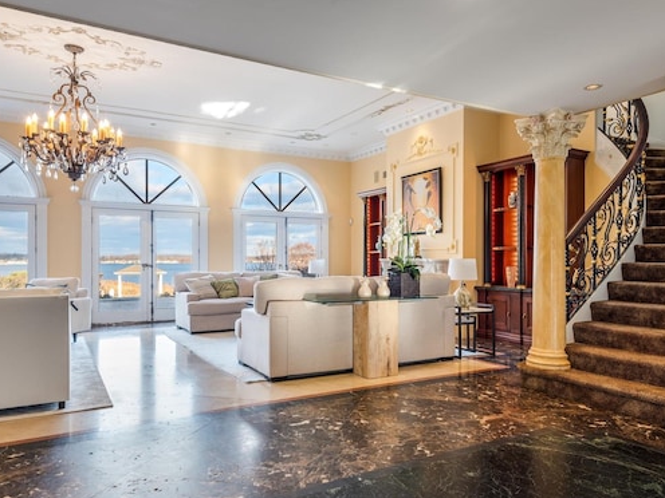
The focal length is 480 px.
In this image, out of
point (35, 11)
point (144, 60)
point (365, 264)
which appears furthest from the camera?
point (365, 264)

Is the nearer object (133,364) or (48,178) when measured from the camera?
(133,364)

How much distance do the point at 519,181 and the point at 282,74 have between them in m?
3.60

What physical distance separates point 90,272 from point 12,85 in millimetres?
3424

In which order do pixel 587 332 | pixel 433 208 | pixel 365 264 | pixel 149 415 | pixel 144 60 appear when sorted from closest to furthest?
pixel 149 415, pixel 587 332, pixel 144 60, pixel 433 208, pixel 365 264

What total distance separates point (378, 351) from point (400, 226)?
4.66 ft

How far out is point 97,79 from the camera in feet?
21.7

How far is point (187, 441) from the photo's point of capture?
10.7 feet

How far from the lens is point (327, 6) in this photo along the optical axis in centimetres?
265

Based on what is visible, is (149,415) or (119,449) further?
(149,415)

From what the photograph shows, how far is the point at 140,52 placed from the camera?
18.7 feet

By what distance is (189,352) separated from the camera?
6.27 meters

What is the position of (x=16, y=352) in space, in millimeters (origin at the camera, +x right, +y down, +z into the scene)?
(-2497, 822, 3754)

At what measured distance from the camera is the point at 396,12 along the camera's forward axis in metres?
2.73

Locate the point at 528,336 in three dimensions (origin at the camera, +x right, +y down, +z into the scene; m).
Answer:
(2.73, 1.22, 6.66)

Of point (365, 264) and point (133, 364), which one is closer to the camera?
point (133, 364)

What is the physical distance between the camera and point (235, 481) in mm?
2668

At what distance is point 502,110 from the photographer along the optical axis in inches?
181

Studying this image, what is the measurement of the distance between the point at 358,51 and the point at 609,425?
3323 millimetres

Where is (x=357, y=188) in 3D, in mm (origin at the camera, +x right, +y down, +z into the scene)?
(586, -1443, 11377)

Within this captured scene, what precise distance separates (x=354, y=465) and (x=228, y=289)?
6.00 m

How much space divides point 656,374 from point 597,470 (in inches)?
64.1

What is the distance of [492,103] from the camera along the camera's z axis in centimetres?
440
